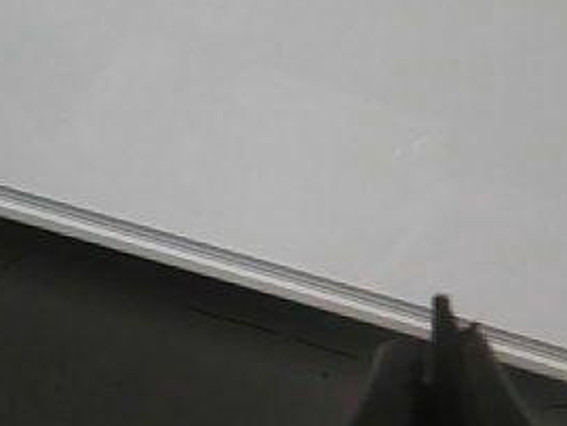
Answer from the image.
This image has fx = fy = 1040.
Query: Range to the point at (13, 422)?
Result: Close to 1.232 m.
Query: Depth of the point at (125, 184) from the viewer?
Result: 0.517 m or so.
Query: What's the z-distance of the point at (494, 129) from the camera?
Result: 0.442 m from the camera.
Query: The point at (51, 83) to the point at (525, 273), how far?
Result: approx 0.237 m
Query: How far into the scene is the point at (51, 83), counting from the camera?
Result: It's roughly 0.499 m from the lens.
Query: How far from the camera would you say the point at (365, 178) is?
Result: The camera is 0.474 m from the point at (365, 178).
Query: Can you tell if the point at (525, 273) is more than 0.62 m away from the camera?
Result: No.
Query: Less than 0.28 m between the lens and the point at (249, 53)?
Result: No.
